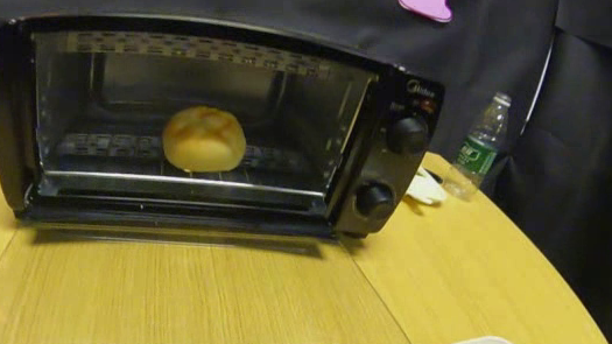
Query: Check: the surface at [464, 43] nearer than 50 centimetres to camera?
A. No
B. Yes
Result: A.
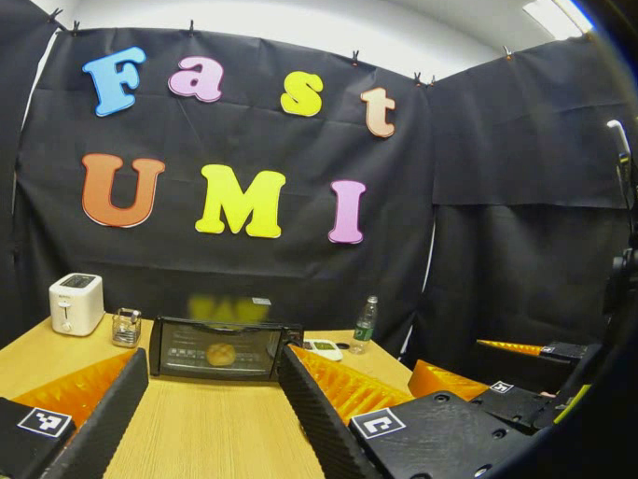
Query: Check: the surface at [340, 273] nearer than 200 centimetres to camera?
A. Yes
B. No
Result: A.
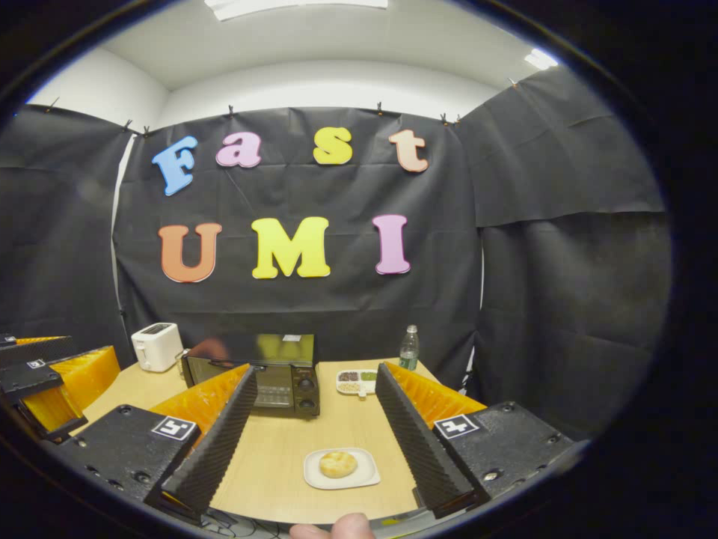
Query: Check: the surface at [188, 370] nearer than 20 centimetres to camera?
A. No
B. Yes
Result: A.
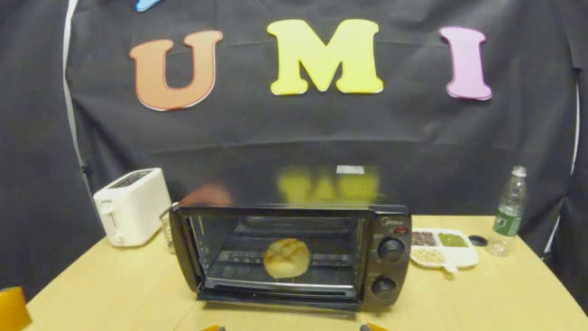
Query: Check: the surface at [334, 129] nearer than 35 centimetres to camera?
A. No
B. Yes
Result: A.
